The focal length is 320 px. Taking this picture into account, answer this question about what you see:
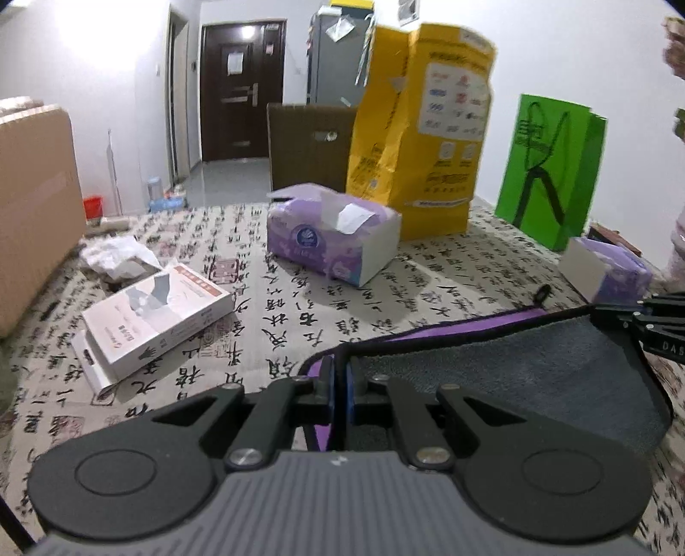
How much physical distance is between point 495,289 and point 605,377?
0.18 metres

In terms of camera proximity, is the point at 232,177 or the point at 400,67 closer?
the point at 400,67

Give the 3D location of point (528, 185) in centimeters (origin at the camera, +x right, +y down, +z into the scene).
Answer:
(35.8, -19.1, 51.2)

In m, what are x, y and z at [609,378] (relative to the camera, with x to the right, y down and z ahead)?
(0.247, 0.086, 0.208)

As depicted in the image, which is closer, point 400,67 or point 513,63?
point 400,67

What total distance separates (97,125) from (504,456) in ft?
9.72

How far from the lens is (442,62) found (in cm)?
30.0

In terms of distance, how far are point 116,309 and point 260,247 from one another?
0.687 feet

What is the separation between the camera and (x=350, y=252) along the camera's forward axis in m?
0.32

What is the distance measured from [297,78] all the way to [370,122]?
4.21 meters

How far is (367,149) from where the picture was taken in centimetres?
43.1

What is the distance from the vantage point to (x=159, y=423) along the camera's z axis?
0.208 ft

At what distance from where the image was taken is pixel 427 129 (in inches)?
13.63

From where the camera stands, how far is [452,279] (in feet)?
1.23

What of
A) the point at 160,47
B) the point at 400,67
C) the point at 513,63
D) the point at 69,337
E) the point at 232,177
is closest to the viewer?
the point at 69,337

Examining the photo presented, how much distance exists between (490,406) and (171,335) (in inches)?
9.68

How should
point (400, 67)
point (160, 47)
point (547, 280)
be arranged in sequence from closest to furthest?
point (400, 67), point (547, 280), point (160, 47)

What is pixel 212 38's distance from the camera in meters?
3.15

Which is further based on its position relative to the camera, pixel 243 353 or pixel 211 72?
pixel 211 72

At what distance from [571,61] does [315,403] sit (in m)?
1.20

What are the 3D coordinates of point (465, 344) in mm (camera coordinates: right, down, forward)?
(106, 51, 256)

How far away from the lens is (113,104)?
174.3 cm

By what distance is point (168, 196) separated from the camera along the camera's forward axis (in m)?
2.53
